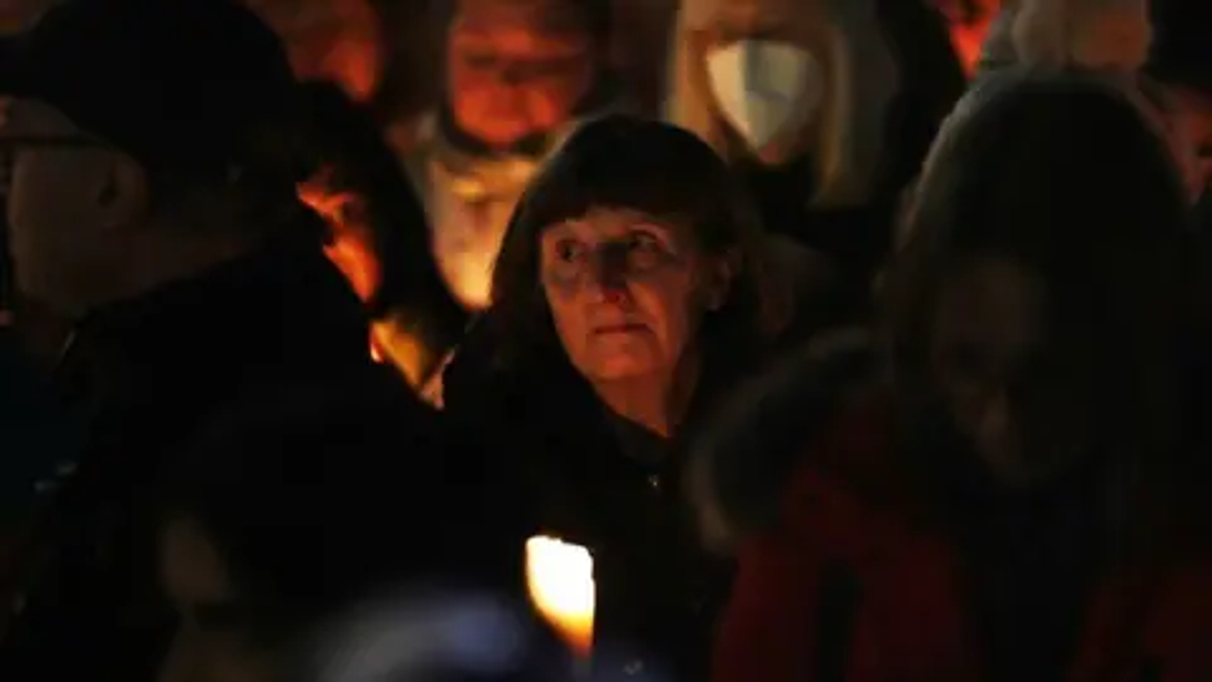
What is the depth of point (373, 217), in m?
6.724
